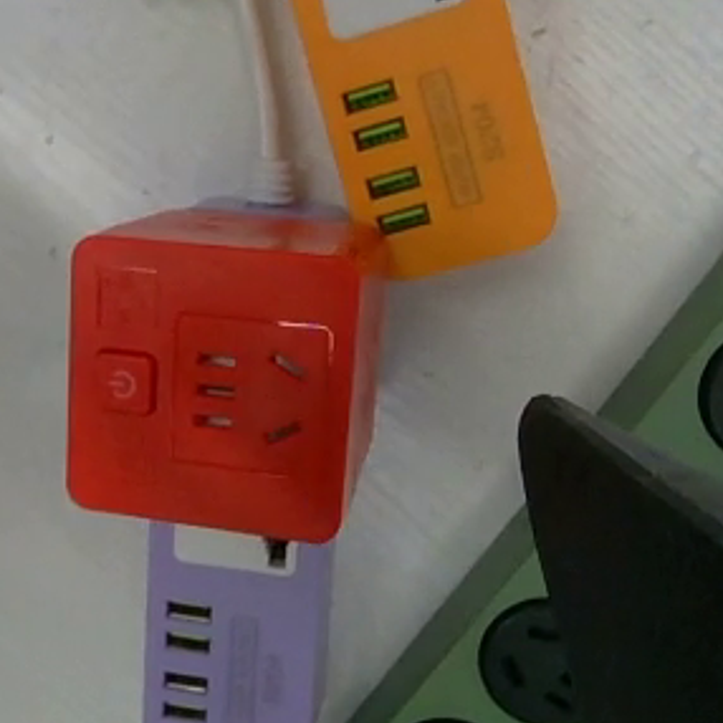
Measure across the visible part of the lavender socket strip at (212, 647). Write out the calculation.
Actual size: about 5.0 cm
Opposite edges: (147, 643), (323, 656)
Size in pixels = sqrt((323 - 147)^2 + (656 - 643)^2) = 176 px
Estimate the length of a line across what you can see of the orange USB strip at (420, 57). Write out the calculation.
Actual size: about 4.7 cm
Opposite edges: (317, 85), (512, 33)
Size in pixels = sqrt((512 - 317)^2 + (85 - 33)^2) = 202 px
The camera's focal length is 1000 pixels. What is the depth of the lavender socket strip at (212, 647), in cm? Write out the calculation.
Distance from the camera = focal length * actual size / size in pixels = 1000 * 5.0 / 176 = 28.4 cm
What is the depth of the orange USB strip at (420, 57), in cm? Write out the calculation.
Distance from the camera = focal length * actual size / size in pixels = 1000 * 4.7 / 202 = 23.3 cm
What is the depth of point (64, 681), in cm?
32.0
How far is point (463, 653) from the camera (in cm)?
26.4
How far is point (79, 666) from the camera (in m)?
0.318
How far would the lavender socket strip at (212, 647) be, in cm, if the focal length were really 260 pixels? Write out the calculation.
Distance from the camera = focal length * actual size / size in pixels = 260 * 5.0 / 176 = 7.4 cm
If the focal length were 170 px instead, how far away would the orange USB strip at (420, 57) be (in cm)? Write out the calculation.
Distance from the camera = focal length * actual size / size in pixels = 170 * 4.7 / 202 = 4.0 cm
